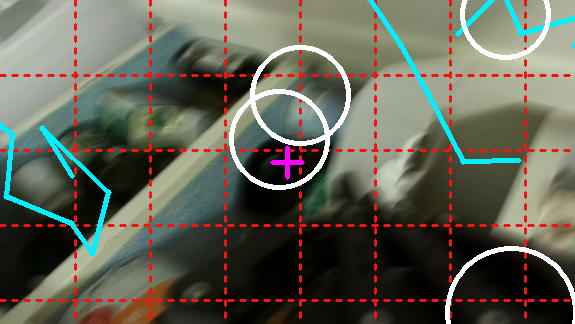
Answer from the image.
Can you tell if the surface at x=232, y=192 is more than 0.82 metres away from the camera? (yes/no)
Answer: no
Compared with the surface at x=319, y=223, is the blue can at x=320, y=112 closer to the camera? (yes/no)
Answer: no
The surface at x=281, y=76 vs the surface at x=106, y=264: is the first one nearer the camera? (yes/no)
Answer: no
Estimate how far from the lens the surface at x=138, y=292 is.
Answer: roughly 0.289 metres
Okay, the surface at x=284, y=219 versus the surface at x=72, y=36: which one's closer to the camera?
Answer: the surface at x=284, y=219
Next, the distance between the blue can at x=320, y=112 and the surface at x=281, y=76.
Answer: roughly 0.066 metres
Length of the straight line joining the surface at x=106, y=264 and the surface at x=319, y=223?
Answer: roughly 0.267 metres
